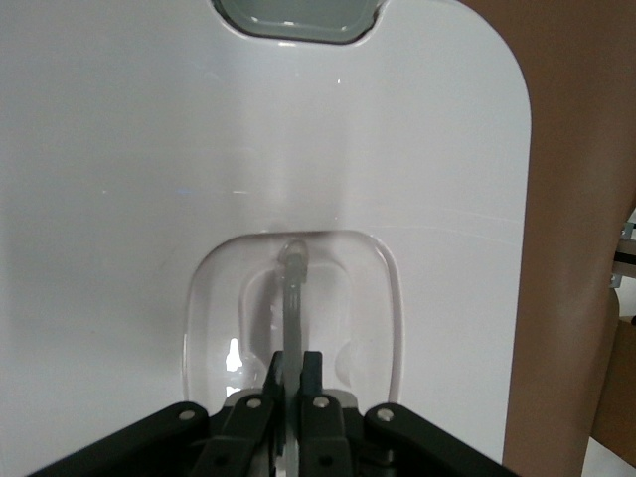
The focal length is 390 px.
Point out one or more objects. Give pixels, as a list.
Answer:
- clear handle (294,288)

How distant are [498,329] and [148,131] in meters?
0.186

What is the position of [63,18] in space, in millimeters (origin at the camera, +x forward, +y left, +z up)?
(134, 91, 79)

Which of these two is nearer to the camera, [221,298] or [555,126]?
[221,298]

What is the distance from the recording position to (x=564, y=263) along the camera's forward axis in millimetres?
417

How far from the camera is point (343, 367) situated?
180mm

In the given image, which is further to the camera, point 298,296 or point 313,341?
point 313,341

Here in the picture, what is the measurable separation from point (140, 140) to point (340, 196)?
0.080m

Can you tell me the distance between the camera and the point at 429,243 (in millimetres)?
178

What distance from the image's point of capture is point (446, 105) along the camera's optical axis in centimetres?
16.6

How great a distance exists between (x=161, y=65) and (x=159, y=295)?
88 mm

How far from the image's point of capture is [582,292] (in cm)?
43.2

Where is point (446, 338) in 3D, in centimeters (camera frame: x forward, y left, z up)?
(19.0, -6.2, -4.7)

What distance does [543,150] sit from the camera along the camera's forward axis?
15.32 inches

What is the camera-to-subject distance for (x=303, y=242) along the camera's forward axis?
0.539 ft

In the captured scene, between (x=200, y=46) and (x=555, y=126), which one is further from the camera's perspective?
(x=555, y=126)

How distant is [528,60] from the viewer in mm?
367

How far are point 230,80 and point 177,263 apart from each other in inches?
2.88
